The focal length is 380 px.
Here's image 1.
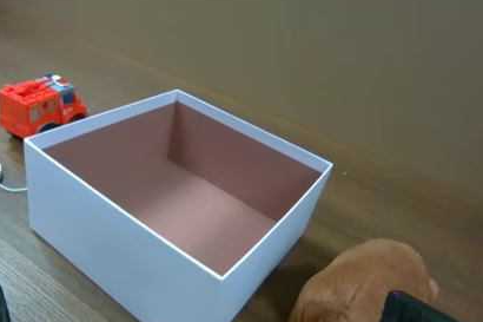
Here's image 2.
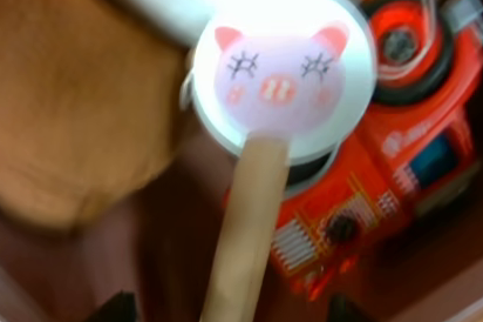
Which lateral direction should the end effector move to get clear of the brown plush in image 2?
Right.
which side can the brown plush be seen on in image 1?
Right.
